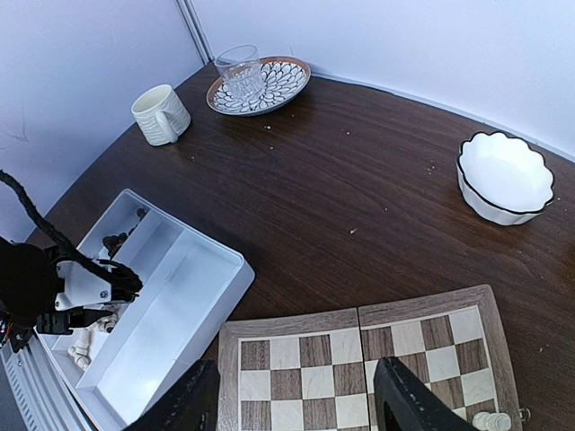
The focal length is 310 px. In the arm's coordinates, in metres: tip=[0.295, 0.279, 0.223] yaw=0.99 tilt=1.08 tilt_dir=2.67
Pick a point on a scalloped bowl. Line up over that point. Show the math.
Scalloped bowl: pixel (506, 181)
Spot straight below the gripper: (340, 398)
Offset right in the picture ~ 0.253 m
Offset up in the picture ~ 0.227 m
Picture right, in the arm's axes = (cos(yaw), sin(yaw)) = (cos(0.99), sin(0.99)) = (0.549, 0.836)
Picture up, in the arm's axes = (-sin(yaw), cos(yaw)) = (-0.836, 0.549)
Move = offset right * picture right + offset up * picture up = 0.253 * (0.549, 0.836) + 0.227 * (-0.836, 0.549) = (-0.051, 0.336) m
New position = tip + move = (0.295, 0.279) + (-0.051, 0.336) = (0.244, 0.615) m
Length of the move = sqrt((-0.051)**2 + 0.336**2) = 0.340 m
Lined up already (within 0.02 m)? 0.340 >= 0.02, so no
